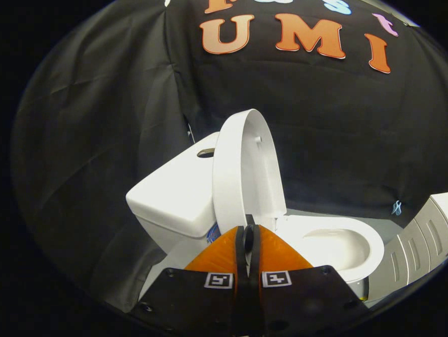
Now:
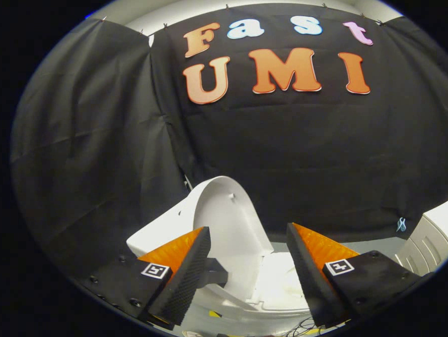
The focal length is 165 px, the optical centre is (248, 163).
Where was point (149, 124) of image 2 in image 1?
[155, 71]
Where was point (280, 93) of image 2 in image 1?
[304, 53]
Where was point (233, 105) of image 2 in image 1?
[252, 57]
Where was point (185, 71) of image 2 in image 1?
[202, 25]
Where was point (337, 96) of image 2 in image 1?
[359, 68]
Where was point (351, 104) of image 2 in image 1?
[371, 78]
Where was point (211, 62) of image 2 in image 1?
[233, 18]
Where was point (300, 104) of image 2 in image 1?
[323, 67]
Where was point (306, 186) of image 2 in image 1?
[315, 149]
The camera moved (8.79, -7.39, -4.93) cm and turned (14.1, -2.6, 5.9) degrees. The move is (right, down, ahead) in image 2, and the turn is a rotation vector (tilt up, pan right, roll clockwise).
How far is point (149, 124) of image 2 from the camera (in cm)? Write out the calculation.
Same point in image 1: (155, 71)
Lens distortion: too large to triangulate
Depth ≈ 90.2 cm
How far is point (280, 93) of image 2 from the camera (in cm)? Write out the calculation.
Same point in image 1: (304, 53)
Lens distortion: too large to triangulate
Depth ≈ 84.1 cm
